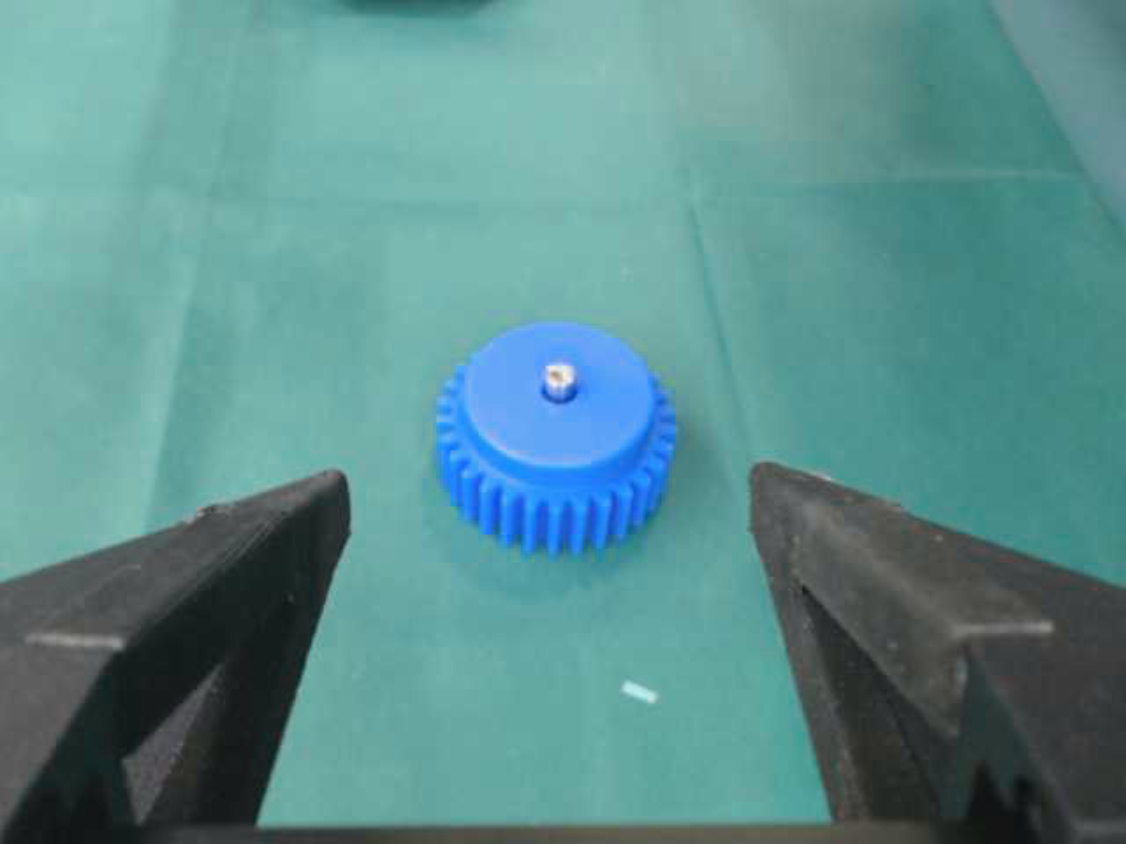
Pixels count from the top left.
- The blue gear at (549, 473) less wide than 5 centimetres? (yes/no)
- no
